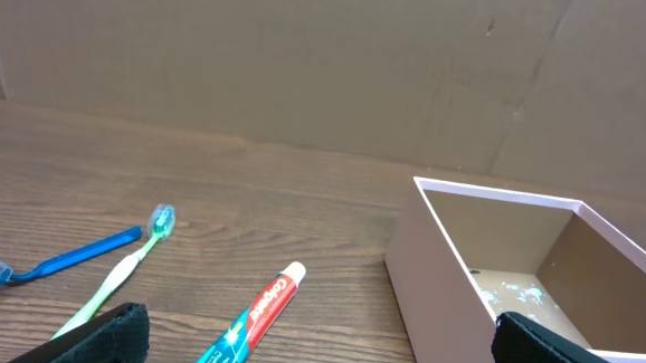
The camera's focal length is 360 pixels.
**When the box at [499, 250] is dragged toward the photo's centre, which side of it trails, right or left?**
right

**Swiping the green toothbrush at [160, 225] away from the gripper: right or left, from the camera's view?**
left

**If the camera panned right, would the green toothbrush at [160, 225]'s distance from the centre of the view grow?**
yes

